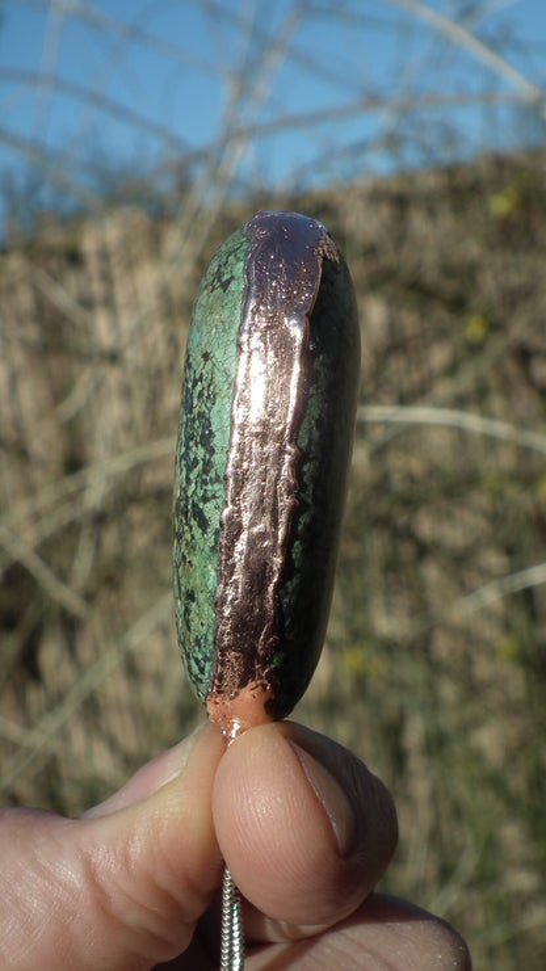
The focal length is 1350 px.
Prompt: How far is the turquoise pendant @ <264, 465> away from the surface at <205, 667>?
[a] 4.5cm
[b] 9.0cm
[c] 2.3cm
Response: c

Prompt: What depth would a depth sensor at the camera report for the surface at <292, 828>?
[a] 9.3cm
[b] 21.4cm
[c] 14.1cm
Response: c

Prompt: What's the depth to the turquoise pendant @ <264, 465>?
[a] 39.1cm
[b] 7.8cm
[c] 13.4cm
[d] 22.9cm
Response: c

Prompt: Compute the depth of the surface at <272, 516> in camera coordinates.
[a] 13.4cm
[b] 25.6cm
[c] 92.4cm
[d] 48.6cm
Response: a

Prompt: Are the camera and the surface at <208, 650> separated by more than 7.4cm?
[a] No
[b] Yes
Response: b

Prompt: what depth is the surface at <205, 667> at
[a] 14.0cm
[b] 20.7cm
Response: a

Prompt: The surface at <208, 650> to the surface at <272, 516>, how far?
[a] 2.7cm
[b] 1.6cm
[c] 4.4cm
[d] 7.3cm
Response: b

